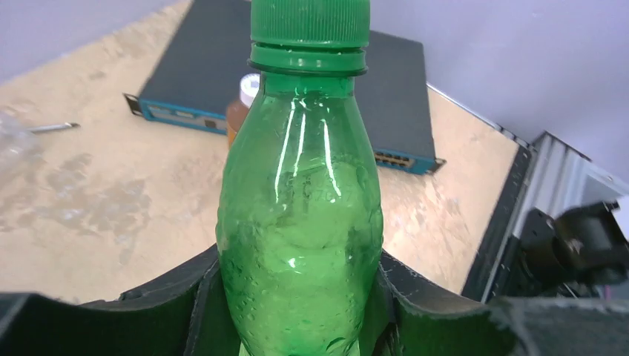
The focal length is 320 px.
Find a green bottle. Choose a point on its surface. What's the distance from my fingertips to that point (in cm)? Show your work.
Where the fingertips would meet: at (302, 232), depth ≈ 14.8 cm
Green bottle: at (300, 222), depth ≈ 8.1 cm
Forward = object depth − fingertip depth = 8.1 − 14.8 = -6.7 cm
Right of the fingertips ≈ 0.3 cm
Down from the fingertips ≈ -1.3 cm
Total distance = √(forward² + right² + down²) = √((-6.7)² + 0.3² + (-1.3)²) = 6.8 cm
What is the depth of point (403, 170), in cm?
52.0
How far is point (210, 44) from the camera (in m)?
0.519
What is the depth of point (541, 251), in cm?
44.0
